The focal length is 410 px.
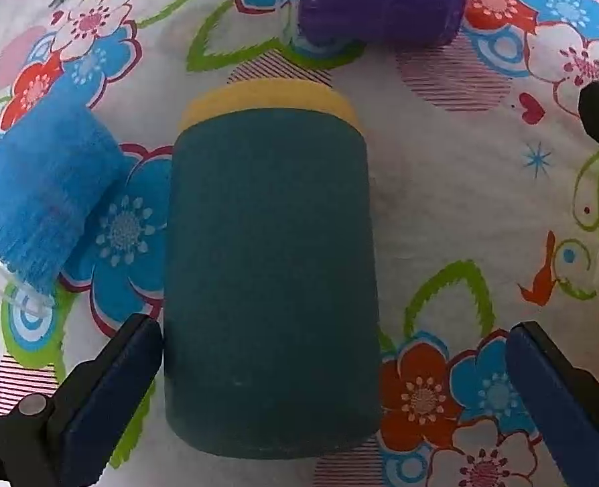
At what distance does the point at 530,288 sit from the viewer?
0.460 ft

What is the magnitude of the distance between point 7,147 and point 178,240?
3.66 inches

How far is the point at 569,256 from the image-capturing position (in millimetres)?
140

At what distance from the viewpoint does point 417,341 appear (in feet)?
0.469

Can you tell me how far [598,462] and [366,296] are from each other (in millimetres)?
79

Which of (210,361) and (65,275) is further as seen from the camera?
(65,275)

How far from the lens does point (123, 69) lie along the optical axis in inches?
8.49

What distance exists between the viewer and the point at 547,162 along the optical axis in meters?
0.154

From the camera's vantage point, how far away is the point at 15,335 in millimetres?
172

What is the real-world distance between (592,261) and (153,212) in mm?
192

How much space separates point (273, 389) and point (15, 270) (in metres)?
0.110

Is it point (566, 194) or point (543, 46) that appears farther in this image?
point (543, 46)

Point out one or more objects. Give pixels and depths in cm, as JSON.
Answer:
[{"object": "teal cup", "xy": [270, 268], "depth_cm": 10.5}]

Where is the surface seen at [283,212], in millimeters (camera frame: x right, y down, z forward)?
(-4, -8, 110)

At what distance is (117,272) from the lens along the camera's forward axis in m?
0.173

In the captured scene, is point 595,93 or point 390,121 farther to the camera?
point 390,121

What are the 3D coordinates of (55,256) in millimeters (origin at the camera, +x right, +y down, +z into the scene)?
(-102, 8, 151)

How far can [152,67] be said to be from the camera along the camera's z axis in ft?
0.692
